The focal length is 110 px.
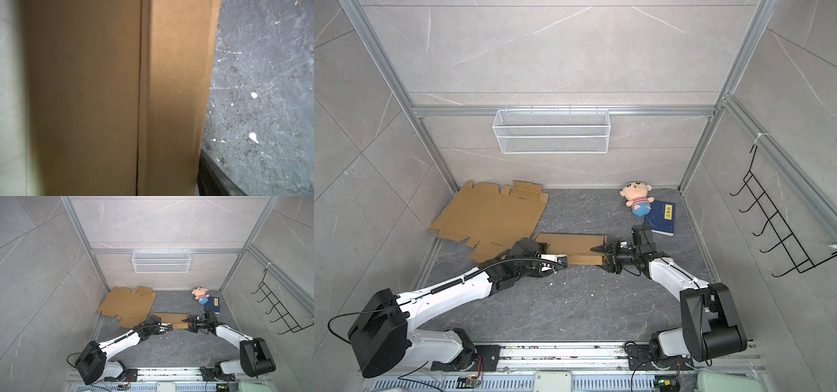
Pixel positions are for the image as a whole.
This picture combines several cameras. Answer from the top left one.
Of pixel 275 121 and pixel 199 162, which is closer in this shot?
pixel 199 162

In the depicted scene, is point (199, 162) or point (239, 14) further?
point (239, 14)

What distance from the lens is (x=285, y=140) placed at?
0.415 ft

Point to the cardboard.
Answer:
(118, 101)

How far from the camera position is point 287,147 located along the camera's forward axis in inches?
4.97

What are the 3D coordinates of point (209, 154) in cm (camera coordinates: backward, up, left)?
(-18.4, -9.6, -8.8)

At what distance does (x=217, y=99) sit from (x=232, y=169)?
0.321ft

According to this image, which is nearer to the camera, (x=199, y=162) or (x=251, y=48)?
(x=199, y=162)

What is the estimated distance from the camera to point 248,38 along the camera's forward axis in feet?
0.487

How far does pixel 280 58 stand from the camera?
129 millimetres

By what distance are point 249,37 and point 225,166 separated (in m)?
0.177

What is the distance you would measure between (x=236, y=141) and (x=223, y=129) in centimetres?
2.2

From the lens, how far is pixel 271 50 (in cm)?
13.4

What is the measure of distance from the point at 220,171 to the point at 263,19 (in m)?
0.179

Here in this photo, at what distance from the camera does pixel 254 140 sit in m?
0.145

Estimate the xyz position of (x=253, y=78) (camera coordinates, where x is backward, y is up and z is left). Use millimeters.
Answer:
(-146, 18, -128)

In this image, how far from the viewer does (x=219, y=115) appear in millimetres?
173

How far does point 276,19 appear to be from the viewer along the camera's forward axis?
13.1 cm
